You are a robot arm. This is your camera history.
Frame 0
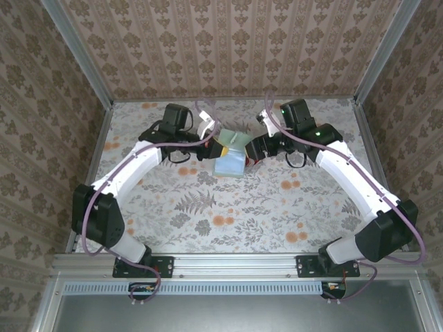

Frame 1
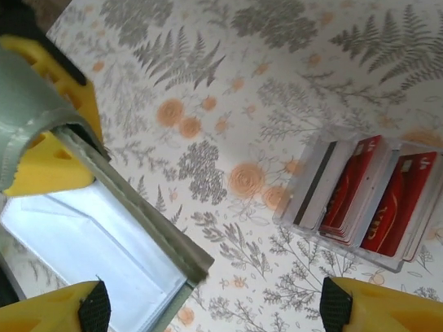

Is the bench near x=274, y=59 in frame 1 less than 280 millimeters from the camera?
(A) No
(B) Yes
A
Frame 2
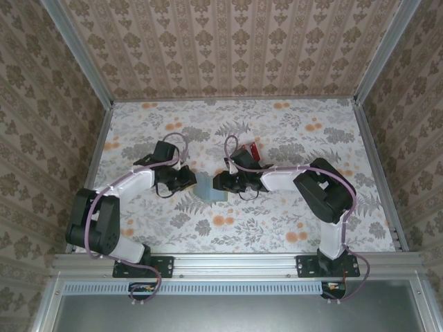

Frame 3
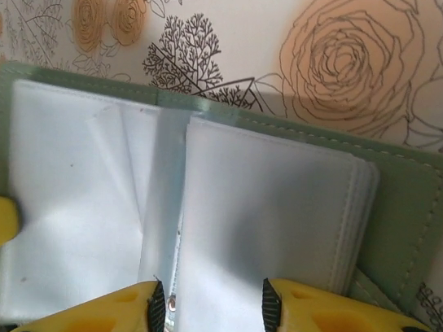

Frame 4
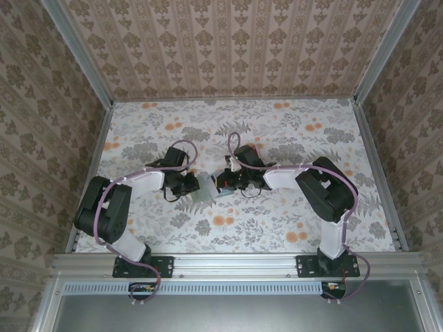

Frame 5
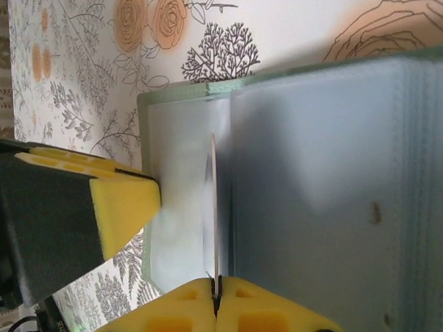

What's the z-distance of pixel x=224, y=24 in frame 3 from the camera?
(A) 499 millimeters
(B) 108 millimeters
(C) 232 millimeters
B
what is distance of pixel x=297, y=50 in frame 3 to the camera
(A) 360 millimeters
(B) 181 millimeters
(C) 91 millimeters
C
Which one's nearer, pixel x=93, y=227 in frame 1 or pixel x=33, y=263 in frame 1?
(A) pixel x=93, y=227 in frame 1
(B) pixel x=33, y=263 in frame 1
A
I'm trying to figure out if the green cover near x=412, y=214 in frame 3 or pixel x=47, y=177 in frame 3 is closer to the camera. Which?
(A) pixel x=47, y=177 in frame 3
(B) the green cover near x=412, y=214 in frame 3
B
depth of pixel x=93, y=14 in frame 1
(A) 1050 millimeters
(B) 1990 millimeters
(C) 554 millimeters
C
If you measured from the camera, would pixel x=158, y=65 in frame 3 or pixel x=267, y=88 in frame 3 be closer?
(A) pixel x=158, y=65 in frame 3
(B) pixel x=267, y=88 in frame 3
B
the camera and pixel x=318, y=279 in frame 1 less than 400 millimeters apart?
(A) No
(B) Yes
B
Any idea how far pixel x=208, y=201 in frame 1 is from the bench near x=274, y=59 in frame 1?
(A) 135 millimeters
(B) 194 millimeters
B
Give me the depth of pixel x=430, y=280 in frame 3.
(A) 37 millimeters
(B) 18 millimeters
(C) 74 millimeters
C
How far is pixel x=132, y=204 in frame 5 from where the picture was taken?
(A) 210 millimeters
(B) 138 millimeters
B
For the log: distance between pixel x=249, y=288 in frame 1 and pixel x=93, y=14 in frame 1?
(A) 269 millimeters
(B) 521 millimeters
B
